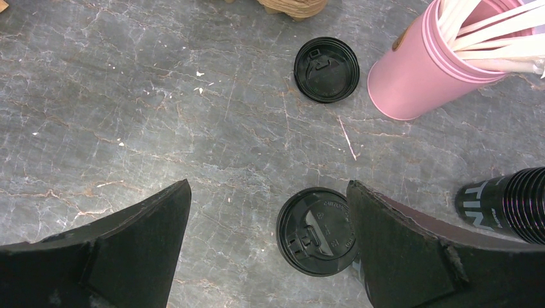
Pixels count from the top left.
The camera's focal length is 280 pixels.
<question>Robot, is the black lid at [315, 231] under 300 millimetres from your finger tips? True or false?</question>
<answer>True.</answer>
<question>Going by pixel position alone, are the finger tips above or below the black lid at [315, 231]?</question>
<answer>Above.</answer>
